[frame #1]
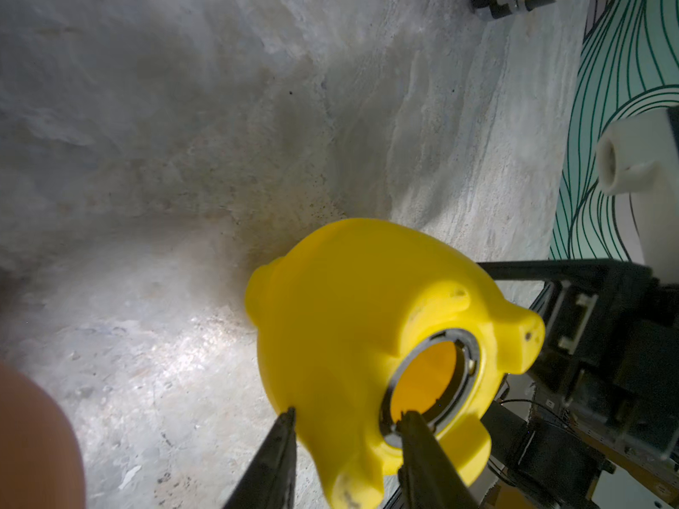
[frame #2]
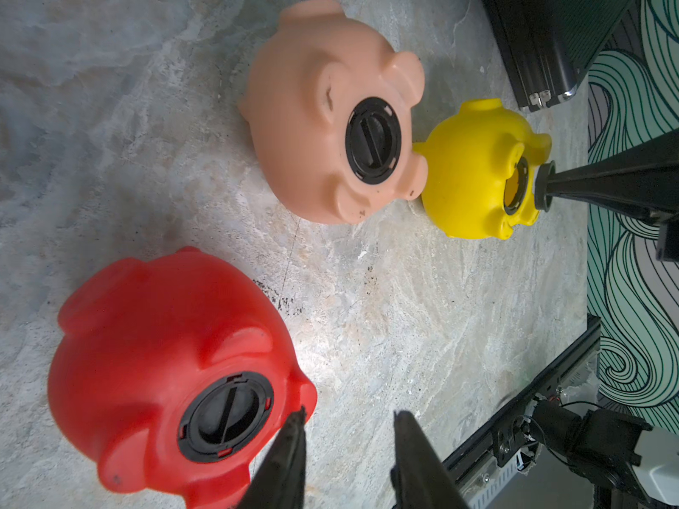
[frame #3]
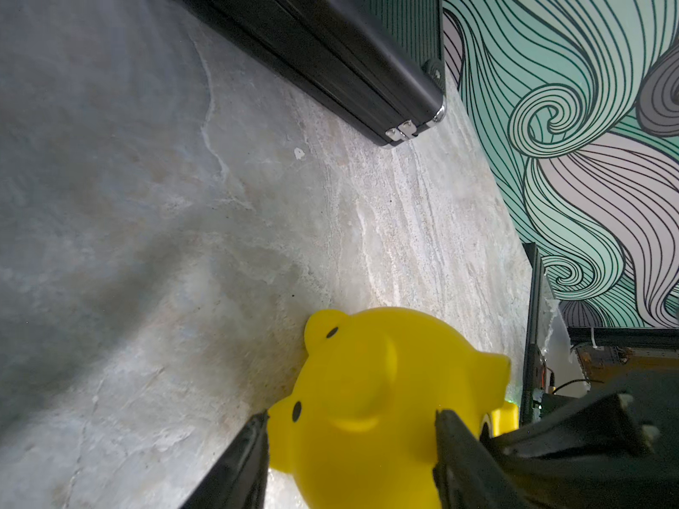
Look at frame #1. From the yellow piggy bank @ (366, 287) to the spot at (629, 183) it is 16 cm.
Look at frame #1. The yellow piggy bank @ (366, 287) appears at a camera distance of 9 cm.
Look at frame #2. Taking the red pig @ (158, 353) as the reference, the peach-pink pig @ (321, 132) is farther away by 3 cm.
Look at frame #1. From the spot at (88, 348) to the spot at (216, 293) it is 5 cm.
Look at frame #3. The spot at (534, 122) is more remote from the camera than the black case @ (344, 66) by 27 cm.
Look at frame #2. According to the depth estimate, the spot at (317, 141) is 15 cm from the camera.
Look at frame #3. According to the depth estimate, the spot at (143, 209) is 13 cm from the camera.
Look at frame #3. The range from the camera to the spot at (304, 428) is 12 cm.
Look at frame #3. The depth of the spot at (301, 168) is 20 cm.
